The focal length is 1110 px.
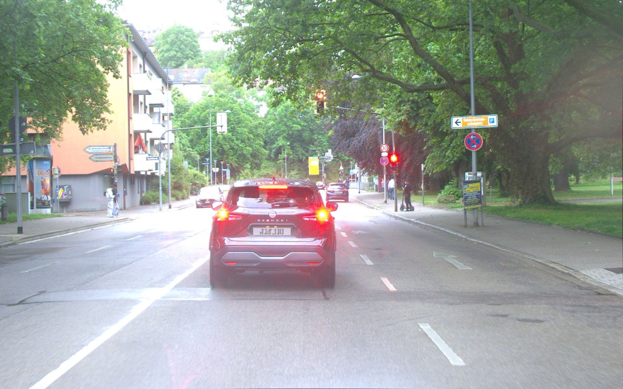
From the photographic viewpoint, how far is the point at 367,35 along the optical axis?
45020 millimetres

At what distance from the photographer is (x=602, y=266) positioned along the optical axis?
64.5 feet

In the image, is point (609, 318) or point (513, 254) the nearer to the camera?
point (609, 318)

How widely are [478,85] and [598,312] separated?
123ft

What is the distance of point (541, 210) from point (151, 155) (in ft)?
126

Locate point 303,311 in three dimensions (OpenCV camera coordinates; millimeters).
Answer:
(-74, 1445, 13341)

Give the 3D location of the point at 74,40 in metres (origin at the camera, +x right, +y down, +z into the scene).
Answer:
(-8.88, -5.64, 42.06)

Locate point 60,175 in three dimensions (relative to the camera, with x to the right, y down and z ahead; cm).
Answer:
(-1307, -80, 5845)

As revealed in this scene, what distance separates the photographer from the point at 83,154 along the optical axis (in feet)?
233

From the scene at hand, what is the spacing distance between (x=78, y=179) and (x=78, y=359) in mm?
63068

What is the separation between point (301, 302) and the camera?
14.6 meters

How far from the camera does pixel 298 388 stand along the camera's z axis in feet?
27.4

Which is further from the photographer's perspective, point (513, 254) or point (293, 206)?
point (513, 254)

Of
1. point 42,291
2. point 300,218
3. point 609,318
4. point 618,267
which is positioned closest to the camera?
point 609,318

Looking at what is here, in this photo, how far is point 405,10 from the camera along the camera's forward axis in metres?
43.6

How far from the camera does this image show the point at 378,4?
47.7m

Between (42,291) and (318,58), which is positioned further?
(318,58)

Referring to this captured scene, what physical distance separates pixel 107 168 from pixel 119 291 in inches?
2215

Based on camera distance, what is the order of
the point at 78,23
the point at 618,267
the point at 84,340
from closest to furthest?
the point at 84,340, the point at 618,267, the point at 78,23

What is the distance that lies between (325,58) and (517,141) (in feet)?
30.5

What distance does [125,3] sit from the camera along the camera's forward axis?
5119cm

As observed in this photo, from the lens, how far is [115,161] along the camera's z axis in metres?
71.2

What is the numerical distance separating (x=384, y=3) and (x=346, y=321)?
32.3 metres
